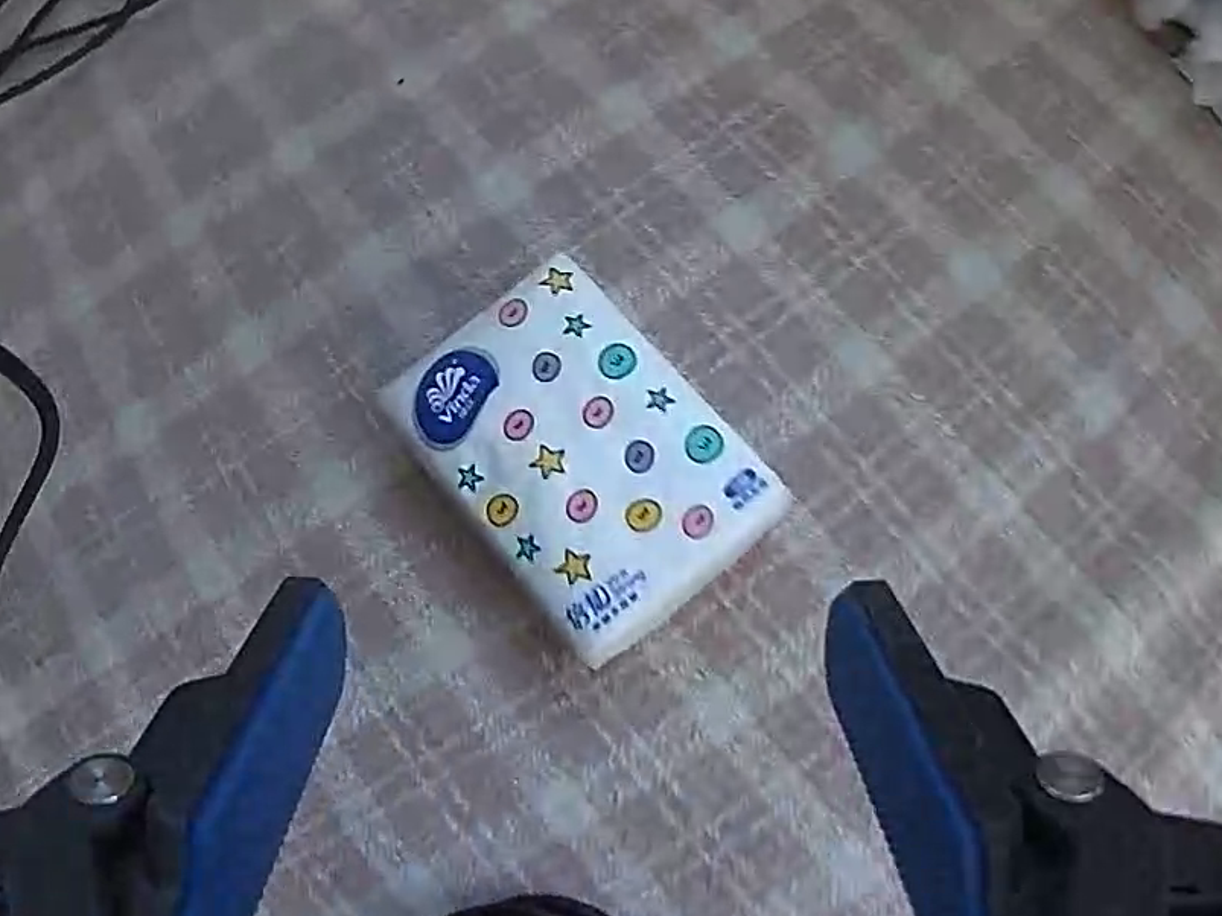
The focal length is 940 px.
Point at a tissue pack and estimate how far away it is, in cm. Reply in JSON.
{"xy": [582, 460], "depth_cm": 18.3}
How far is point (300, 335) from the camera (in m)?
0.228
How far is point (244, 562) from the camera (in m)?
0.208
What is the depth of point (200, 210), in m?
0.245
